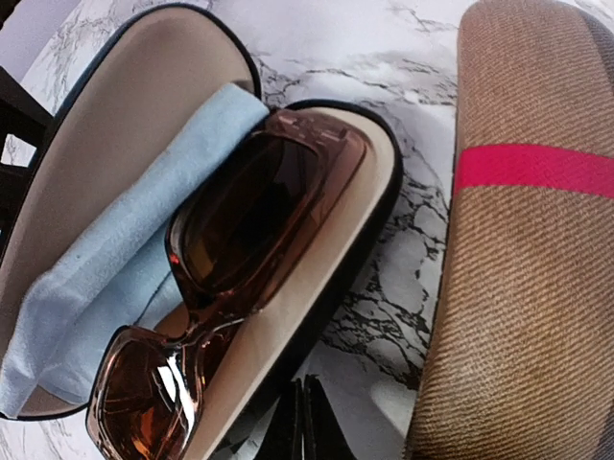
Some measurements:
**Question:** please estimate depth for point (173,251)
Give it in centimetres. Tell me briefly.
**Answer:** Measured from the camera, point (173,251) is 8.8cm away.

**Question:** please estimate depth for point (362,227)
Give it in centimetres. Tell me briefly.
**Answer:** Measured from the camera, point (362,227) is 7.5cm away.

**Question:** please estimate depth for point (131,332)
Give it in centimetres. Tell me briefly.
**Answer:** Measured from the camera, point (131,332) is 8.6cm away.

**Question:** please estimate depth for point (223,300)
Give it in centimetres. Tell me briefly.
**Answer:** Measured from the camera, point (223,300) is 8.1cm away.

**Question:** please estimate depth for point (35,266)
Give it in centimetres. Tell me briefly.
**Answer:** Measured from the camera, point (35,266) is 7.2cm away.

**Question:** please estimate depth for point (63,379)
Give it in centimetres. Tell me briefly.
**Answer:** Measured from the camera, point (63,379) is 8.7cm away.

